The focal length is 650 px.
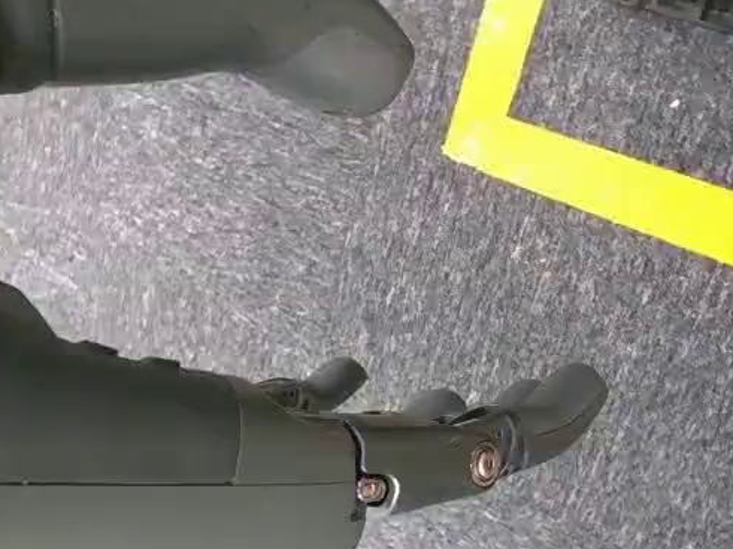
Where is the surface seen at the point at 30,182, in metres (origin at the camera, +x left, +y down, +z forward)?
(0.544, -0.148, 1.115)

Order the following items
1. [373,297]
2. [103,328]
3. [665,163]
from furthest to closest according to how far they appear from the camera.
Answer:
[103,328] > [373,297] > [665,163]

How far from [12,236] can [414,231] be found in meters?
0.815

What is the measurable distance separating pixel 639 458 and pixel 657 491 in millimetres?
35

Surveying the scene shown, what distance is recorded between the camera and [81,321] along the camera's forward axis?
109.5 cm

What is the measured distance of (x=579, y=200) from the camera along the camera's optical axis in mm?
585

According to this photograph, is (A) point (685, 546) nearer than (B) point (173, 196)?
Yes

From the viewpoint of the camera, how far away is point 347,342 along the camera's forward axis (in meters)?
0.774

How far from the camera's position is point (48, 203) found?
1096mm

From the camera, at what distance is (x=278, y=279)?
32.41 inches

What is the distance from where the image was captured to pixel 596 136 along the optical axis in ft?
1.867

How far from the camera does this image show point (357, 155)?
0.726 meters

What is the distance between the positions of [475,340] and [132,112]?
590 mm

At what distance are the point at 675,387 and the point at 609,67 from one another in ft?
0.952

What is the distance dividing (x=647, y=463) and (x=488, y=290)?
0.743ft

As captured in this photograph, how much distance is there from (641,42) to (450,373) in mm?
372

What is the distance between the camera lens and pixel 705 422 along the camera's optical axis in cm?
54.4

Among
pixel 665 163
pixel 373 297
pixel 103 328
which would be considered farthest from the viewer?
pixel 103 328

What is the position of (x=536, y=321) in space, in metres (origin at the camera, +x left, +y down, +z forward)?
(-0.169, 0.047, 0.627)

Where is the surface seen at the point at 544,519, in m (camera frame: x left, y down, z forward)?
(-0.187, 0.259, 0.651)

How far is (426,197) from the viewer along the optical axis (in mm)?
681

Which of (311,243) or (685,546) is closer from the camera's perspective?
(685,546)

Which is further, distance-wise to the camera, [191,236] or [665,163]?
[191,236]
